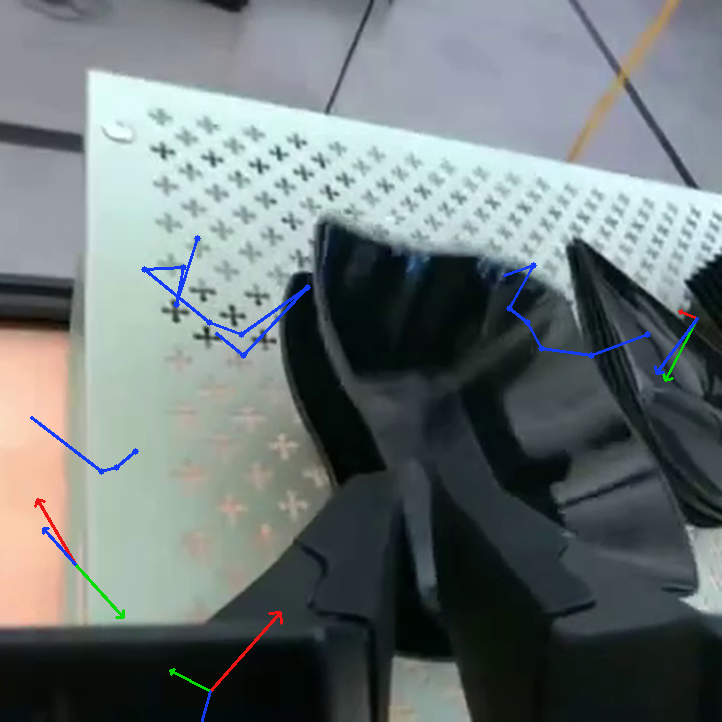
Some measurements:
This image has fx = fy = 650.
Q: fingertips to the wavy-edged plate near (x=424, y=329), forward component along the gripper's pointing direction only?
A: 52 mm.
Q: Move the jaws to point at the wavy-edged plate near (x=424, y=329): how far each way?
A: The offset is 8 mm to the right and 11 mm up.
